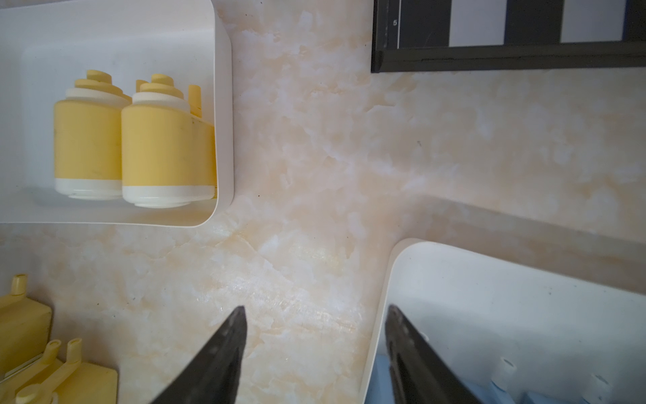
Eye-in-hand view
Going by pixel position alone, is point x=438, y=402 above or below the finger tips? below
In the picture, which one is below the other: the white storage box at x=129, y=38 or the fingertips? the fingertips
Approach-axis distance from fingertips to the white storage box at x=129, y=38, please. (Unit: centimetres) 21.8 cm
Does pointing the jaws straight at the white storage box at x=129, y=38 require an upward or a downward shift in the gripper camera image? up
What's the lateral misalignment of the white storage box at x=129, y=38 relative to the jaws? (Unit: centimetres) left by 20.1 cm
